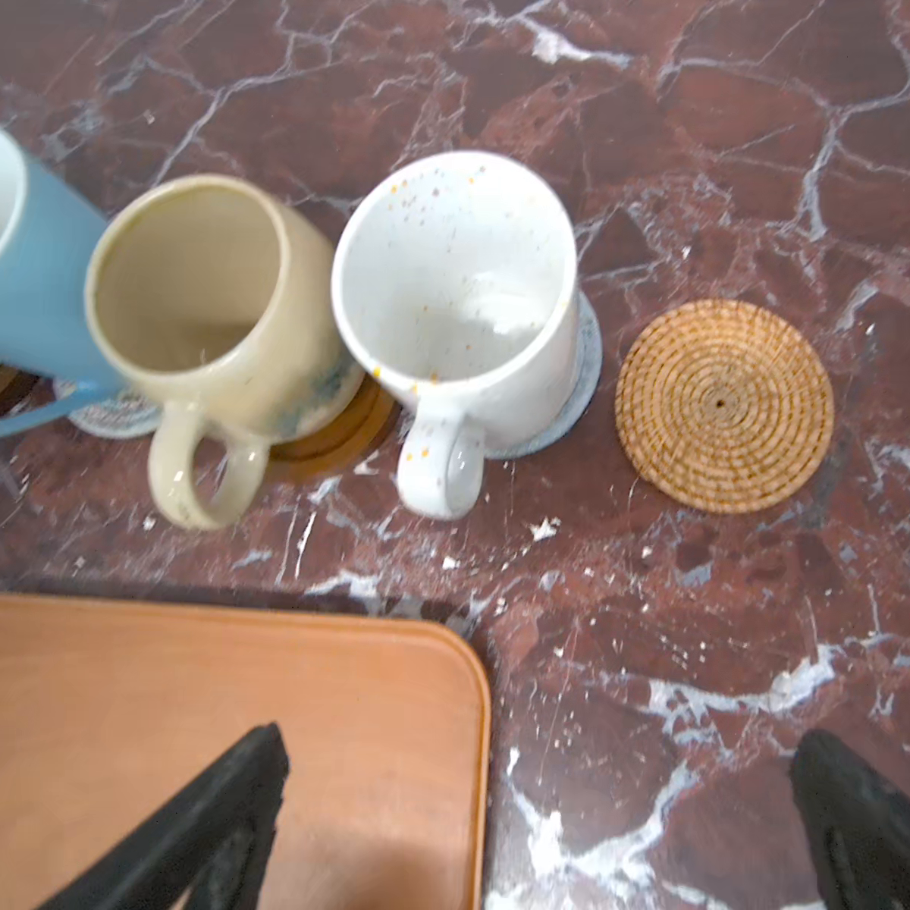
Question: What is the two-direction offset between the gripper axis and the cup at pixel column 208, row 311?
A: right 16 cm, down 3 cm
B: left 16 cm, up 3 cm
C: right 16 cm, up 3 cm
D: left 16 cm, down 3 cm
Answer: B

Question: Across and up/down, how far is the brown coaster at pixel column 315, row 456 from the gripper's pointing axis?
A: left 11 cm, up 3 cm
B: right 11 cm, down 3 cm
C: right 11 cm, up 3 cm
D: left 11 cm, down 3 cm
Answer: D

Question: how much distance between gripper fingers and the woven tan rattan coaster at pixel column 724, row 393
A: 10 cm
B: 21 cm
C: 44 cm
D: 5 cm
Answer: B

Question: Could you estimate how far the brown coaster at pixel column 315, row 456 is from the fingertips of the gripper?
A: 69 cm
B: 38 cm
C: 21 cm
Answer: C

